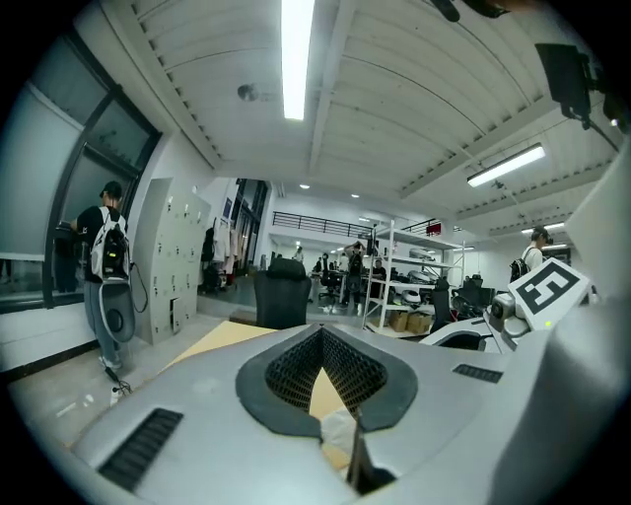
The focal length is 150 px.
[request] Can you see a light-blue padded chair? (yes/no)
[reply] no
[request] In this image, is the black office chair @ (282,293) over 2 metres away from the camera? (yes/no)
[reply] no
